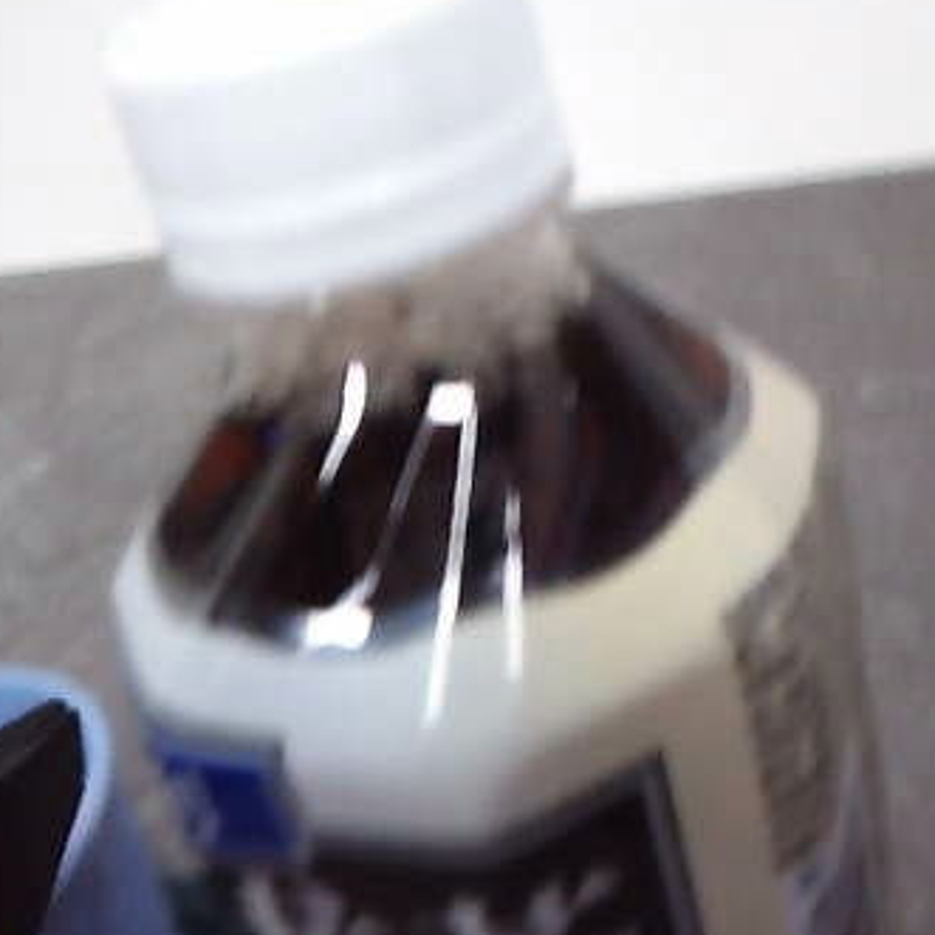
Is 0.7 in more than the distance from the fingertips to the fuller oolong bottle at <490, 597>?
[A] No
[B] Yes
A
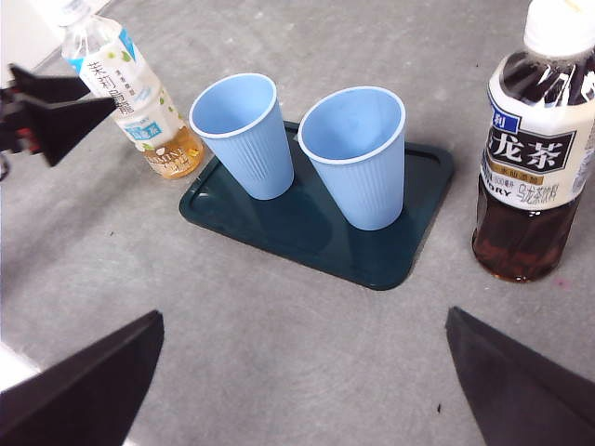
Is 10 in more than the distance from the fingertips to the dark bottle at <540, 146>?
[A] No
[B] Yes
B
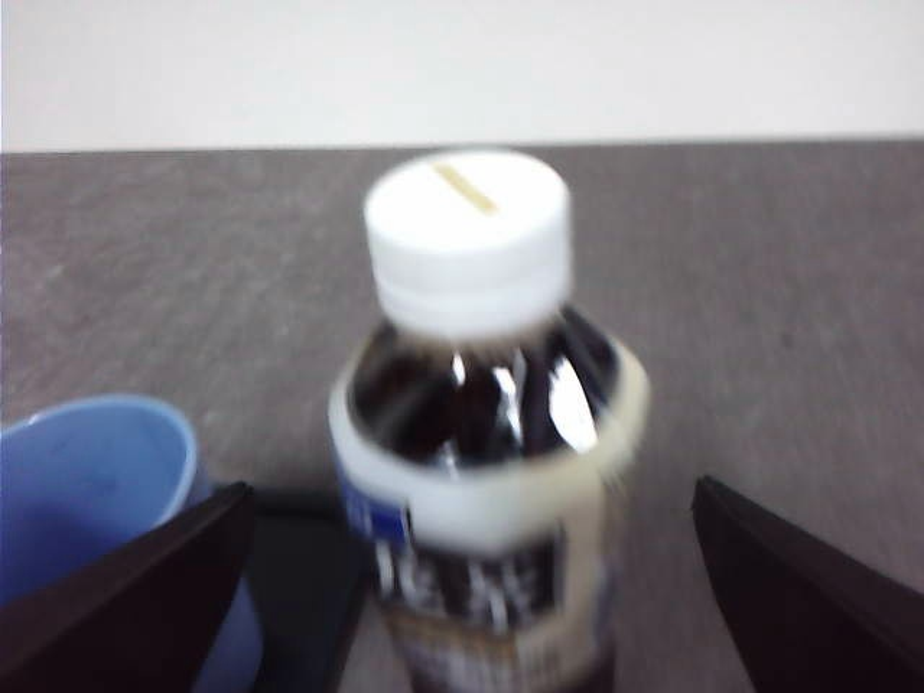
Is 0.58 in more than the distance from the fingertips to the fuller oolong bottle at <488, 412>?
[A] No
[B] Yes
A
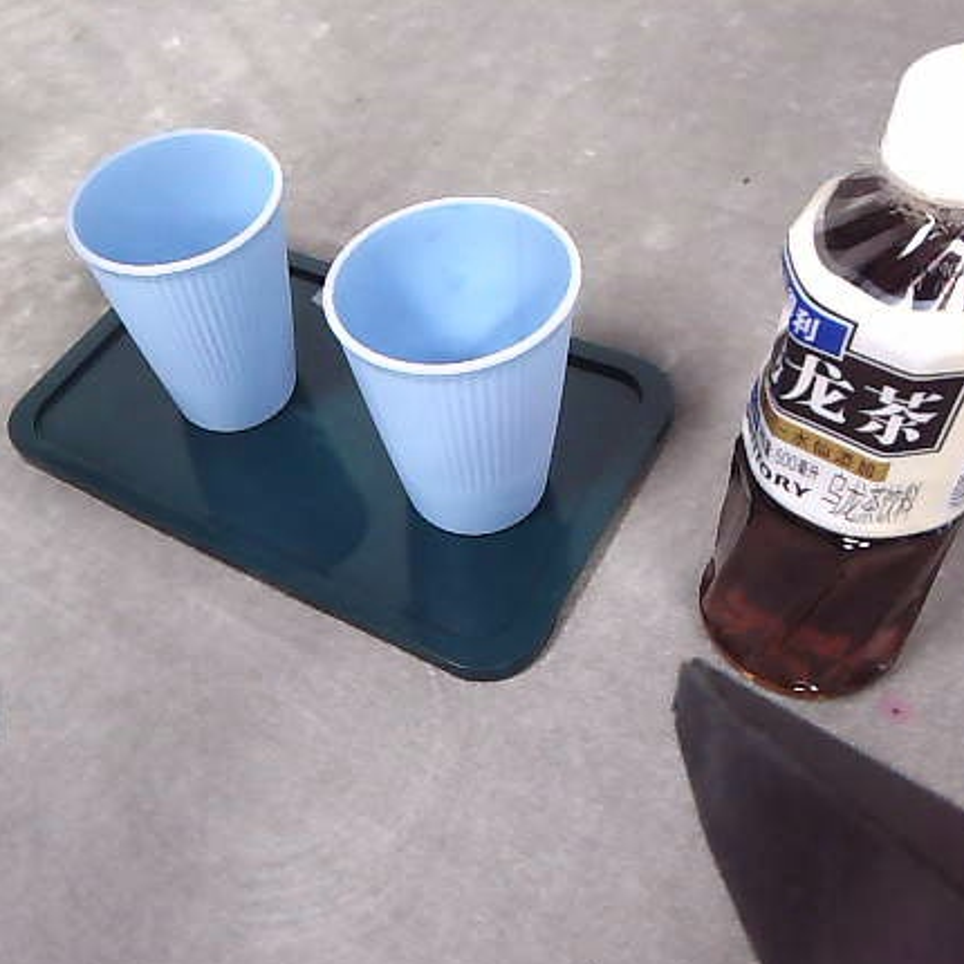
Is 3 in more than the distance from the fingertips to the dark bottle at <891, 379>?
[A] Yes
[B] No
B
